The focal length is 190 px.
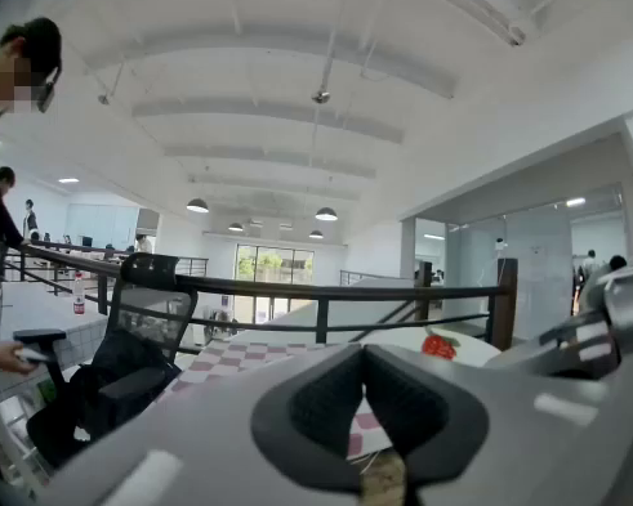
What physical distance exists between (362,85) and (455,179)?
1.877 meters

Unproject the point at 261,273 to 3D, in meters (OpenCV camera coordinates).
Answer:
(-1.742, 0.643, 6.147)

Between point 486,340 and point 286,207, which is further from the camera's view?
point 286,207

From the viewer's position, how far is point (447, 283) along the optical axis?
3725mm

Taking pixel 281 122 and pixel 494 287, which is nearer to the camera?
pixel 494 287

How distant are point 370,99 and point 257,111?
1.898 meters

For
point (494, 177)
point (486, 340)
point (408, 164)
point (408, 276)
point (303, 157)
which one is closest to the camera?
point (486, 340)

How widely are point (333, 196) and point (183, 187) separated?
433.7cm

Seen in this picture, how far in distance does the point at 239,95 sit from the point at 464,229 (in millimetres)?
5350

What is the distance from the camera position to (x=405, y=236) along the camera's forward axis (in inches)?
141.13

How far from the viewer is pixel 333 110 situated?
110.34 inches

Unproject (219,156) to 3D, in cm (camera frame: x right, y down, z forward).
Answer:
(-231.0, -219.6, 417.3)

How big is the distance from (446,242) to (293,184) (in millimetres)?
4293

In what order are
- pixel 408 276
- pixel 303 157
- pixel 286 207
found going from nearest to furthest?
pixel 408 276 → pixel 303 157 → pixel 286 207

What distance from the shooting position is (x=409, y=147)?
2.925 meters

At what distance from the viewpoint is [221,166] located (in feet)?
15.513

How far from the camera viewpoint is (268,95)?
2681 mm

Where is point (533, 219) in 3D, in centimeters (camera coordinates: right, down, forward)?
(366.4, -57.9, 205.8)

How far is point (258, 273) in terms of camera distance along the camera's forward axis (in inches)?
241.84

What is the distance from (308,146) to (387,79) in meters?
2.164

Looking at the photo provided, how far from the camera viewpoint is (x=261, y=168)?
15.435 feet

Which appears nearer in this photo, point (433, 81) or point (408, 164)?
point (433, 81)

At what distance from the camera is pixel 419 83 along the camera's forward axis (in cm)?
170.2
